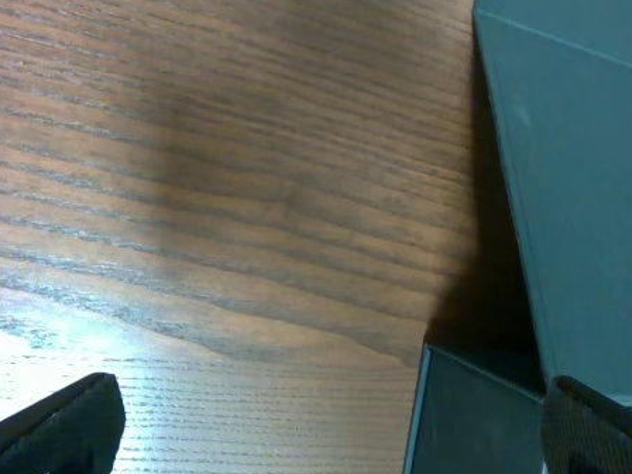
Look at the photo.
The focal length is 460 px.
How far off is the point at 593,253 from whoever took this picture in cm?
18.3 cm
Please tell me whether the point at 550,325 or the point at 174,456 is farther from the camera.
the point at 174,456
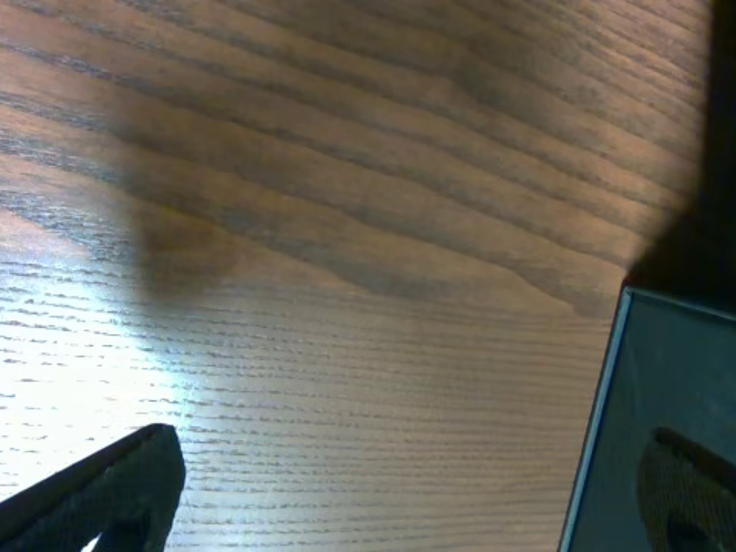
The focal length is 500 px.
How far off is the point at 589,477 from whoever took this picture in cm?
20.0 cm
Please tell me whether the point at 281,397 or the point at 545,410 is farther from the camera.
the point at 545,410
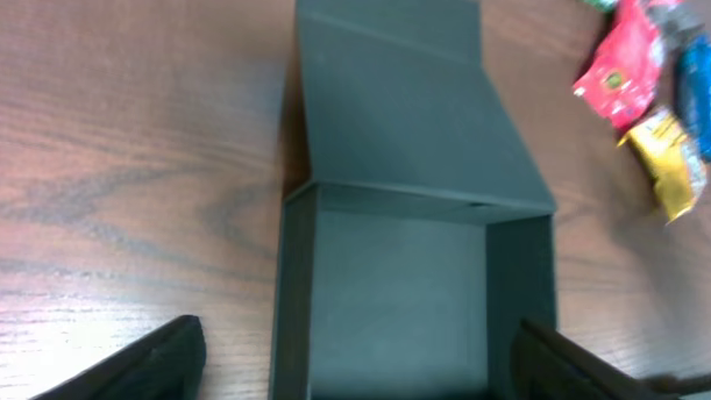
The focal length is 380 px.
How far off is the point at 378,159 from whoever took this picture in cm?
24.7 cm
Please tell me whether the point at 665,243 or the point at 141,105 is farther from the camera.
the point at 665,243
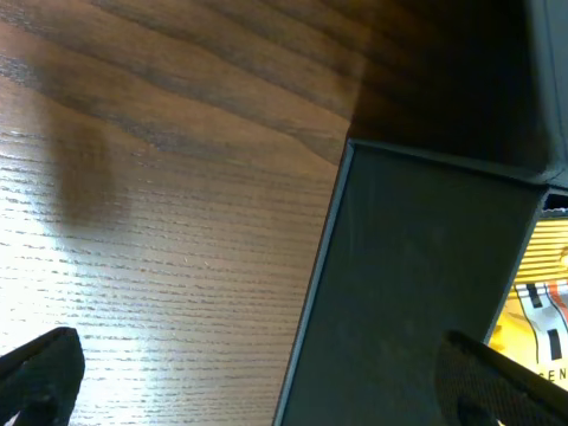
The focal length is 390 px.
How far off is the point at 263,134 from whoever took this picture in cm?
14.6 cm
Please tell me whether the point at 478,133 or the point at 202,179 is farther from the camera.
the point at 478,133
